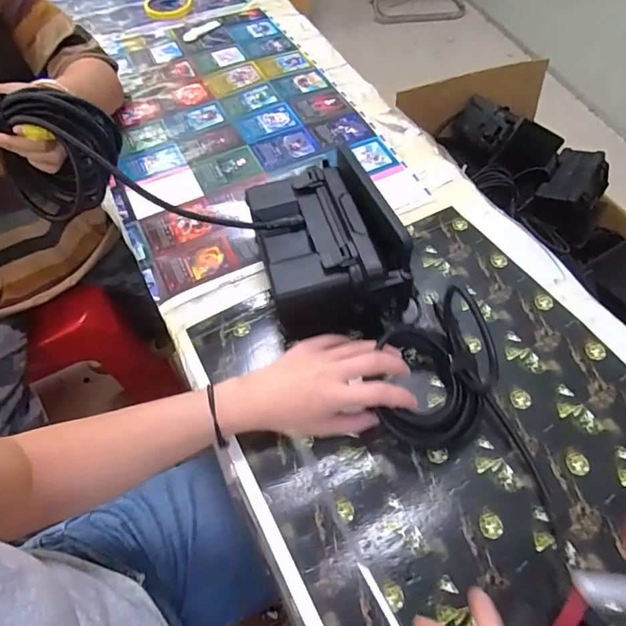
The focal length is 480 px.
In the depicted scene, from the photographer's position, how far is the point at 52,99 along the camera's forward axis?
43.7 centimetres

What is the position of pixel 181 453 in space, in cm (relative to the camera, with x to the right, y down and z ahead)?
(-11.7, 12.3, 43.4)

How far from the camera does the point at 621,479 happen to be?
42.8 cm

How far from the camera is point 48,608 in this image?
0.249 m

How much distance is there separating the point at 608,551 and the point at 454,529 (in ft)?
0.409

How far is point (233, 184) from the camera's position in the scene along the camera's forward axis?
25.13 inches

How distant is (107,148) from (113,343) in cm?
46.1

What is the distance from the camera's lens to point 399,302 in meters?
0.504

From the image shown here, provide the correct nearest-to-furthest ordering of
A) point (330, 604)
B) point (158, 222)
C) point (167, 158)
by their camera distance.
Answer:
point (330, 604), point (158, 222), point (167, 158)

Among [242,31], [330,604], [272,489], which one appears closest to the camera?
[330,604]

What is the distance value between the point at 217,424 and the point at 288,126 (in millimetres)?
458

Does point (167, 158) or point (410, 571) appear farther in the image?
point (167, 158)

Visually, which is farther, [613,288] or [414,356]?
[613,288]

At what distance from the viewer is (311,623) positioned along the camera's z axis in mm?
385

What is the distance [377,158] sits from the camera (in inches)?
26.18

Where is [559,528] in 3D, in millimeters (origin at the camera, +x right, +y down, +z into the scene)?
(209, 182, 410)

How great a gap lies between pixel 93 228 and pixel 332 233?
505 millimetres

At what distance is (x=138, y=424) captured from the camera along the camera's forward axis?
0.422 meters

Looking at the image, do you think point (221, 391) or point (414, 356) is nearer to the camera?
point (221, 391)

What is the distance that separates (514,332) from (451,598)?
10.41 inches

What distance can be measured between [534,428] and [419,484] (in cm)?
12.7

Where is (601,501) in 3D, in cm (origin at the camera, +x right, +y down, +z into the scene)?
(25.1, 16.3, 42.0)

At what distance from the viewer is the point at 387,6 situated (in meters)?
2.331
